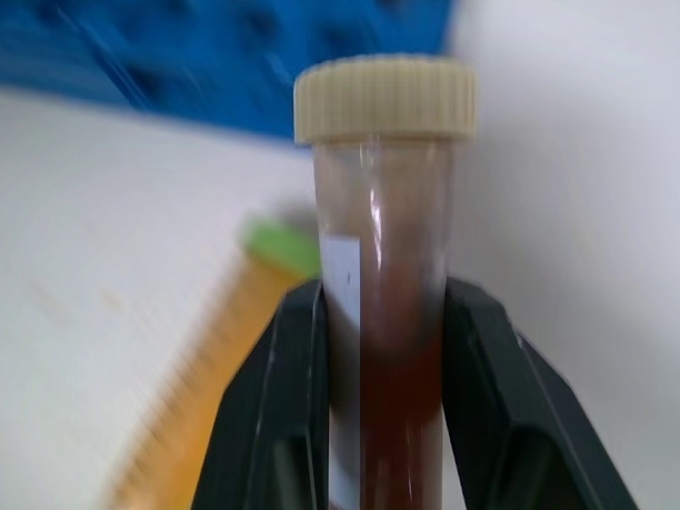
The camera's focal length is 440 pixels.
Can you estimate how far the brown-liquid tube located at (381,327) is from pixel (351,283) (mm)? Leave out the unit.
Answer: 9
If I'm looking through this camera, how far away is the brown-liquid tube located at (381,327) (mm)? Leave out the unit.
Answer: 75
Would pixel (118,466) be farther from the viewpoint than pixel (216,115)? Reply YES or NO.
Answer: NO
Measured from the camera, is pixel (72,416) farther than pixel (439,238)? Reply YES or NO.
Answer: YES
